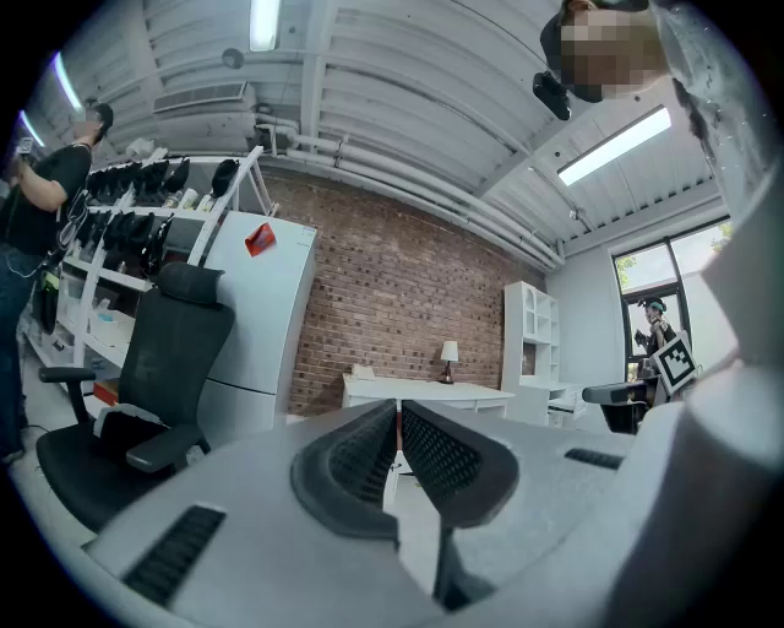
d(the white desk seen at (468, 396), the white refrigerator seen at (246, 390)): 123.1 centimetres
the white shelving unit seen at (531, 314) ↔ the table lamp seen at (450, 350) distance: 115.0 centimetres
